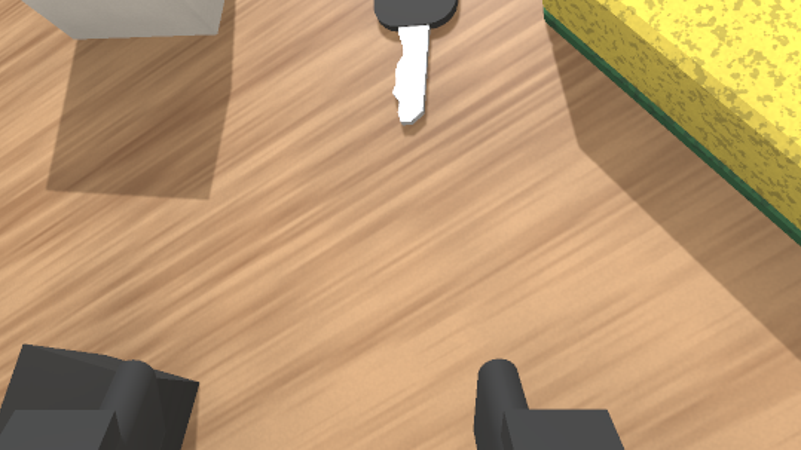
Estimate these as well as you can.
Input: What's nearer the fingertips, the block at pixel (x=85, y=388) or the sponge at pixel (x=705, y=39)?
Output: Closest is the block.
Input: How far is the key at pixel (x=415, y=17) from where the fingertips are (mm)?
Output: 103 mm, roughly.
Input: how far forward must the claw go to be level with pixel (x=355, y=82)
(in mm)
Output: Pixel (x=355, y=82) is 72 mm ahead.
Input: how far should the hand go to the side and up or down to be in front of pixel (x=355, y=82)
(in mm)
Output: 8 mm right and 47 mm up in the gripper's own frame.
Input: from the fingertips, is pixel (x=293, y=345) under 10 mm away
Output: no
